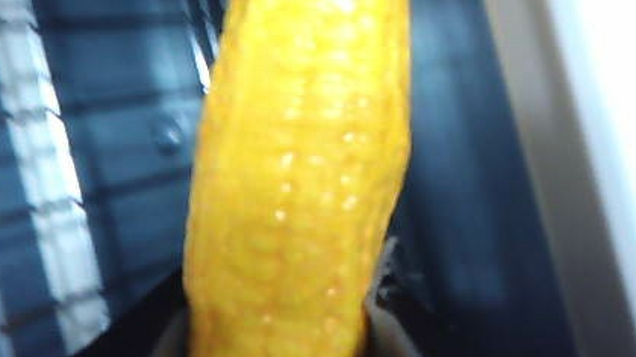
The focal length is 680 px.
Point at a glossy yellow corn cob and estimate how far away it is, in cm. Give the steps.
Position in the image: (303, 144)
Opposite edges: (191, 192), (387, 217)
Size in pixels = sqrt((387 - 191)**2 + (217 - 192)**2) = 198 px
Actual size ~ 3.1 cm
Depth = focal length * actual size / size in pixels = 680 * 3.1 / 198 = 10.6 cm
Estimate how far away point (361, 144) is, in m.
0.100
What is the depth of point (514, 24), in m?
0.108
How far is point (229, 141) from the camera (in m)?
0.101
